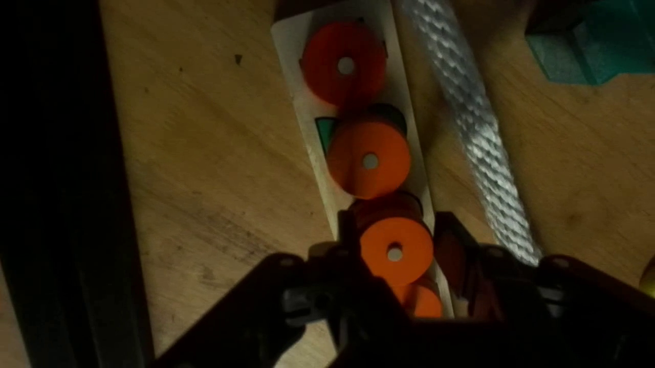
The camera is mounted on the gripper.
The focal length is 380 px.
what's the real distance the spot at x=211, y=49 to the spot at x=560, y=146
18.2cm
Based on this photo, what's the distance between the spot at x=538, y=175 and the spot at x=38, y=324?
28.3cm
For the spot at x=627, y=273 and the spot at x=288, y=45, which is farther from the camera?
The spot at x=627, y=273
How far away does the spot at x=211, y=49 sit from the point where this was shot?
17.7cm
Estimate the distance between the camera and the spot at x=560, y=146.
19.6cm
Which has the larger depth value, the spot at x=38, y=324 or the spot at x=393, y=283?
The spot at x=38, y=324
What depth would a depth sensor at the camera report for the spot at x=538, y=175?
20.1cm
